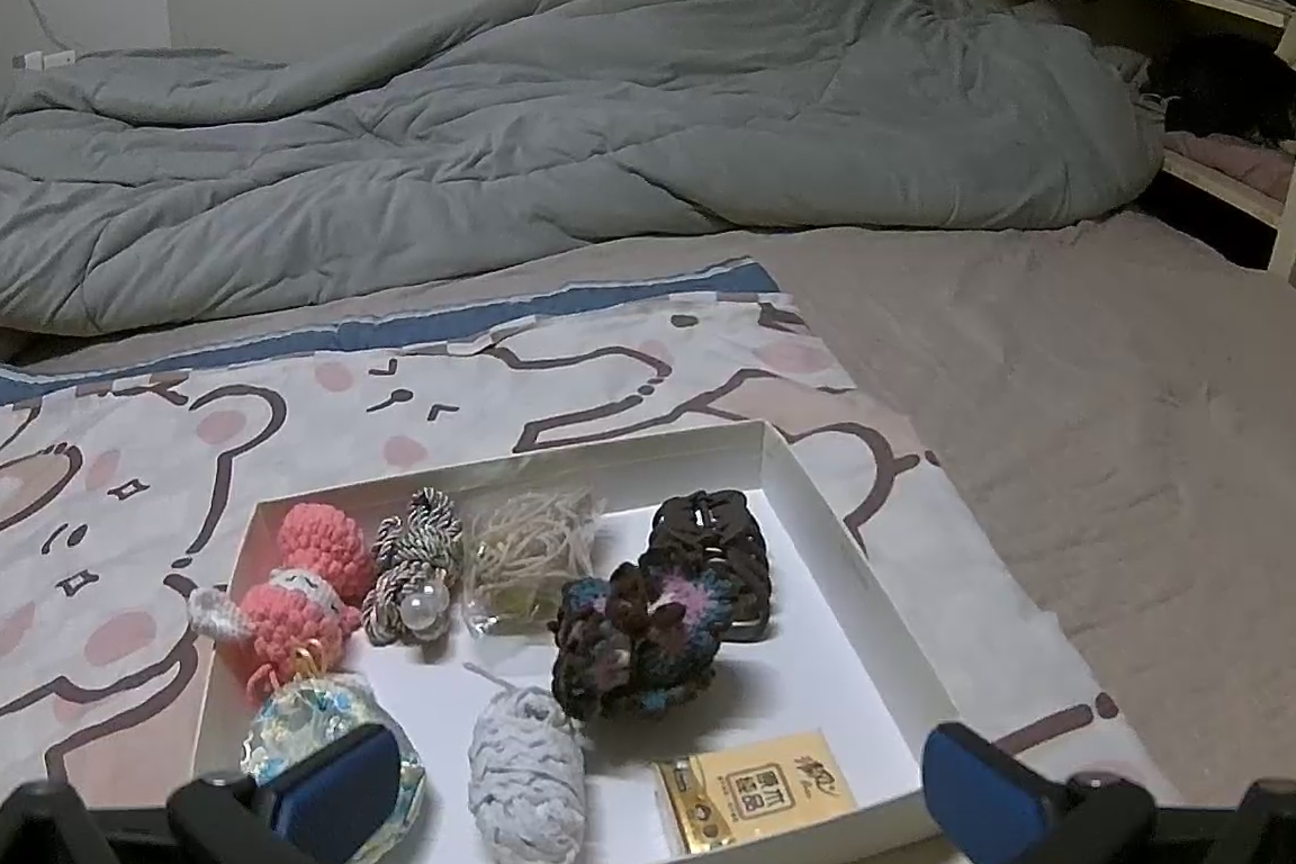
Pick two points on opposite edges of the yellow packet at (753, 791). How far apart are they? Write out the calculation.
Actual size ≈ 7.4 cm
Opposite edges: (662, 810), (841, 774)
Size in pixels = √((841 − 662)² + (810 − 774)²) = 183 px
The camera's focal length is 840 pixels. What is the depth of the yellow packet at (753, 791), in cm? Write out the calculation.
Distance = focal length × actual size / size in pixels = 840 × 7.4 / 183 = 34.0 cm
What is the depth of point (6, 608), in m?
0.431
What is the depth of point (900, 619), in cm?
37.0
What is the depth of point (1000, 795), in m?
0.098
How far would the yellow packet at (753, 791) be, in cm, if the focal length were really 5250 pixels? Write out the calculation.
Distance = focal length × actual size / size in pixels = 5250 × 7.4 / 183 = 212.3 cm
